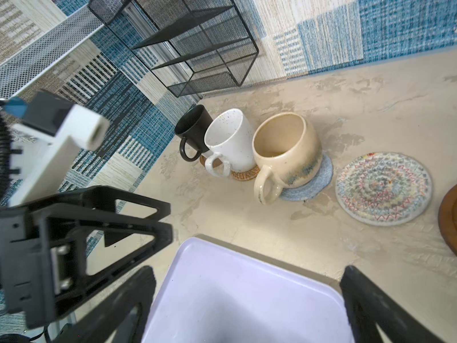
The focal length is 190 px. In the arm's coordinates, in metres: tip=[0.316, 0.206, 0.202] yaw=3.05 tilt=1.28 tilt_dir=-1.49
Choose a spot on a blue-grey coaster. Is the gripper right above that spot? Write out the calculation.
Blue-grey coaster: at (305, 192)
Spot straight below the gripper: (328, 326)
Offset right in the image ≈ 0.012 m (measured in the arm's xy plane; from this camera angle, the point appears left of the landing spot)
Offset up in the image ≈ 0.161 m
Image right, in the arm's axes = (cos(yaw), sin(yaw)) = (cos(3.05), sin(3.05)) = (-0.996, 0.091)
Image up, in the arm's axes = (-sin(yaw), cos(yaw)) = (-0.091, -0.996)
Move = offset right · image right + offset up · image up = 0.012 · (-0.996, 0.091) + 0.161 · (-0.091, -0.996) = (-0.027, -0.159) m
New position = tip + move = (0.316, 0.206) + (-0.027, -0.159) = (0.289, 0.047) m
Distance to move = √((-0.027)² + (-0.159)²) = 0.161 m
Lined up (within 0.02 m)? 0.161 ≥ 0.02, so no
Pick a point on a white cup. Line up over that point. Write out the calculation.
White cup: at (229, 125)
Spot straight below the gripper: (328, 326)
Offset right in the image ≈ -0.095 m
Offset up in the image ≈ 0.316 m
Image right, in the arm's axes = (cos(yaw), sin(yaw)) = (cos(3.05), sin(3.05)) = (-0.996, 0.091)
Image up, in the arm's axes = (-sin(yaw), cos(yaw)) = (-0.091, -0.996)
Move = offset right · image right + offset up · image up = -0.095 · (-0.996, 0.091) + 0.316 · (-0.091, -0.996) = (0.066, -0.323) m
New position = tip + move = (0.316, 0.206) + (0.066, -0.323) = (0.382, -0.117) m
Distance to move = √(0.066² + (-0.323)²) = 0.330 m
Lined up to begin with (within 0.02 m)? 0.330 ≥ 0.02, so no
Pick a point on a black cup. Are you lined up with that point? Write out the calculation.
Black cup: at (191, 132)
Spot straight below the gripper: (328, 326)
Offset right in the image ≈ -0.177 m
Offset up in the image ≈ 0.315 m
Image right, in the arm's axes = (cos(yaw), sin(yaw)) = (cos(3.05), sin(3.05)) = (-0.996, 0.091)
Image up, in the arm's axes = (-sin(yaw), cos(yaw)) = (-0.091, -0.996)
Move = offset right · image right + offset up · image up = -0.177 · (-0.996, 0.091) + 0.315 · (-0.091, -0.996) = (0.148, -0.330) m
New position = tip + move = (0.316, 0.206) + (0.148, -0.330) = (0.464, -0.124) m
Distance to move = √(0.148² + (-0.330)²) = 0.362 m
Lined up (within 0.02 m)? 0.362 ≥ 0.02, so no
